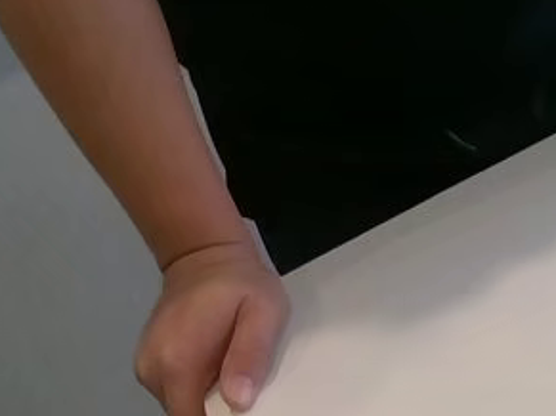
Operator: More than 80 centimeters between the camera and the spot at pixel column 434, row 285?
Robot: no
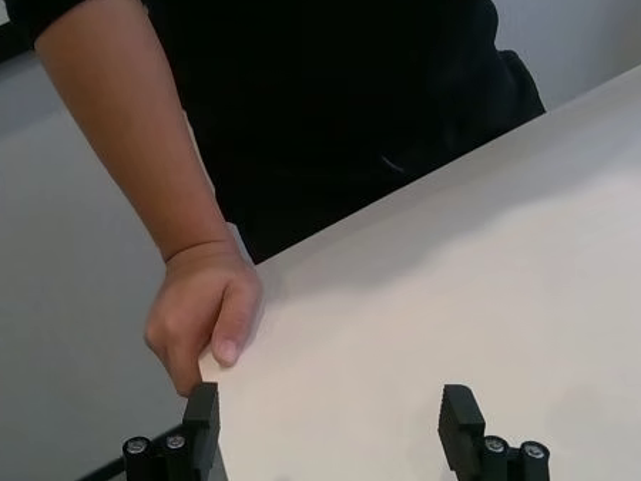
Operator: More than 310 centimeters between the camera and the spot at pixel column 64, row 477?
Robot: no
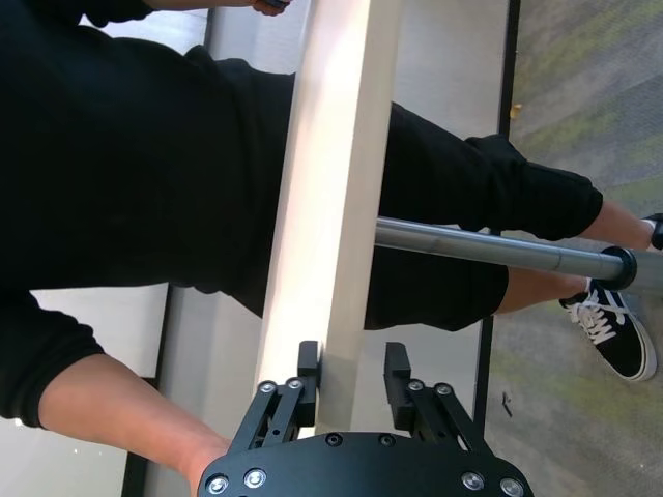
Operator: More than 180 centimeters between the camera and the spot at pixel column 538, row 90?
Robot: no
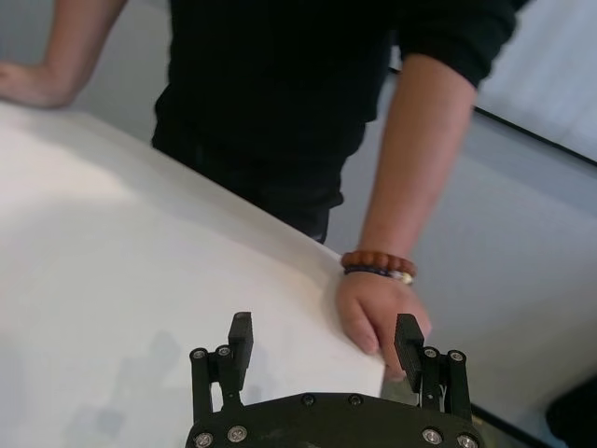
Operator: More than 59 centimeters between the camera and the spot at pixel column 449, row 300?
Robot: yes
